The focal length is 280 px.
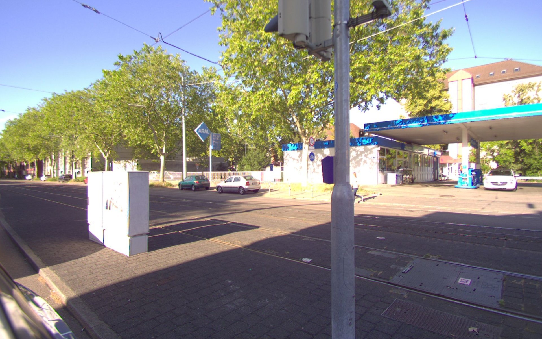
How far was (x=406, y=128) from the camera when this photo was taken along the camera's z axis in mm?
21294

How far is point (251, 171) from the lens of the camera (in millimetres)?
32438

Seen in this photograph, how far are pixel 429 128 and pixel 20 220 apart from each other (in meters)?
24.4

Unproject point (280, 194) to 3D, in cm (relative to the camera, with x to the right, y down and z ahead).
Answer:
(97, 183, 2033)

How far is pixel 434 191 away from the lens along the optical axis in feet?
58.8

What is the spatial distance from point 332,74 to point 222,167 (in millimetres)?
53709

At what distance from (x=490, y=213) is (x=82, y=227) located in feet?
42.5

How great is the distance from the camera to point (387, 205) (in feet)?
44.2

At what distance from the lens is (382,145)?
23.3 metres

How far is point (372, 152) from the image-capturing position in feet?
75.4

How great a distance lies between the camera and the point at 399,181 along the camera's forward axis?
78.0ft

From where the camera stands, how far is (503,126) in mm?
21003

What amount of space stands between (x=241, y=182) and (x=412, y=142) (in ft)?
69.6

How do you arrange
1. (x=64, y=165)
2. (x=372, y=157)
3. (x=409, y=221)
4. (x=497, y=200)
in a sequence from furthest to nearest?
(x=64, y=165) → (x=372, y=157) → (x=497, y=200) → (x=409, y=221)

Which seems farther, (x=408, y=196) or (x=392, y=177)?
(x=392, y=177)

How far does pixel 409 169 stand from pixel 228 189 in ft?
55.5

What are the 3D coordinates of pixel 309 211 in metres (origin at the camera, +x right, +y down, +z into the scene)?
(1.53, 1.49, 10.03)

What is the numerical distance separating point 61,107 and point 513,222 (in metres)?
52.2

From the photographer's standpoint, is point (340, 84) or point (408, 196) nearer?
point (340, 84)

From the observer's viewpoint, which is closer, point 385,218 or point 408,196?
point 385,218

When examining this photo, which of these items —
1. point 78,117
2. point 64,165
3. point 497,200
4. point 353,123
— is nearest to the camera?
point 353,123

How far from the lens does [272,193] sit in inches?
843

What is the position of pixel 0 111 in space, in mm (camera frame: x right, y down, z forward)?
(-18164, -3800, 19194)
